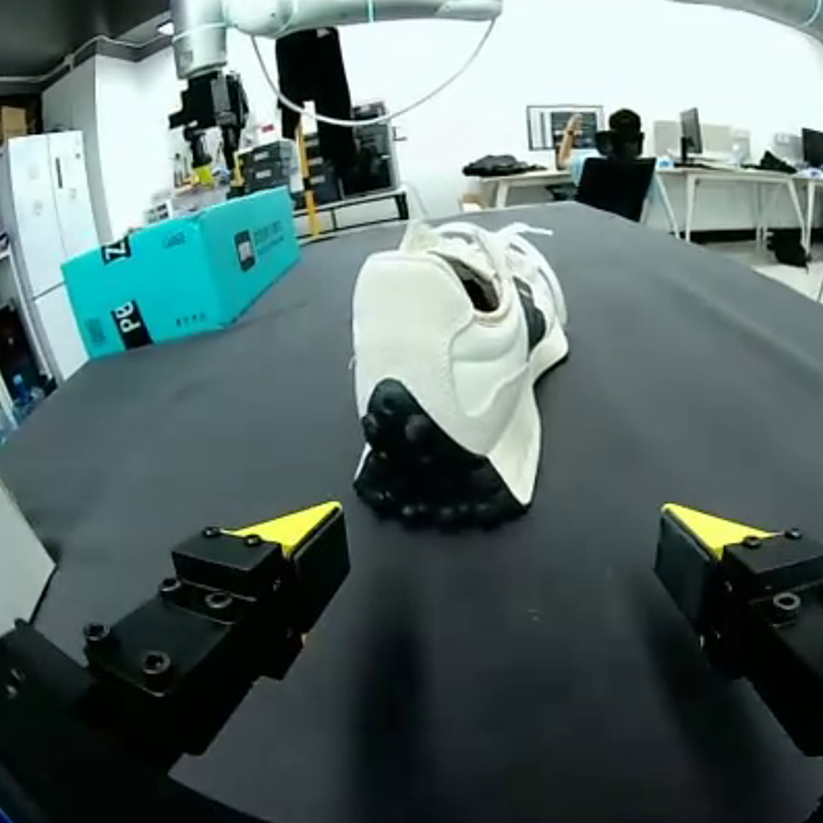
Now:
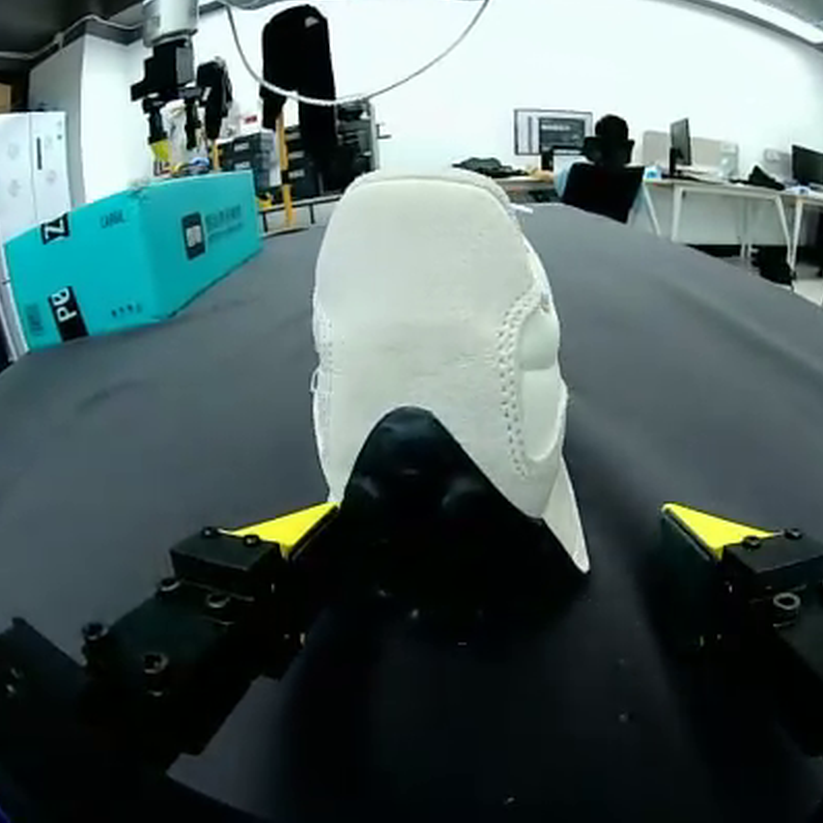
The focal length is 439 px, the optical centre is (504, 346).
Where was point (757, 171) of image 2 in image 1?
[768, 155]
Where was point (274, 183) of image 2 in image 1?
[296, 189]
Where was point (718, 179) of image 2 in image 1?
[729, 165]
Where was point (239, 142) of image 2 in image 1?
[258, 151]
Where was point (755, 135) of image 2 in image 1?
[766, 119]
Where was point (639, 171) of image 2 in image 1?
[651, 161]
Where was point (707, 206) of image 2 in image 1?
[721, 192]
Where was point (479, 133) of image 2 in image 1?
[493, 132]
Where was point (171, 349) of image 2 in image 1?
[243, 351]
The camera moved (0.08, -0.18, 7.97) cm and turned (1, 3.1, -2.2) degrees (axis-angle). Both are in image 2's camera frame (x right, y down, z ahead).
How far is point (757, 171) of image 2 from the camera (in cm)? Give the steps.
Same point in image 1: (768, 155)
Lens distortion: too large to triangulate
Estimated depth ≈ 314.9 cm
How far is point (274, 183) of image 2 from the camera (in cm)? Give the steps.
Same point in image 1: (296, 189)
Lens distortion: too large to triangulate
Estimated depth ≈ 248.7 cm
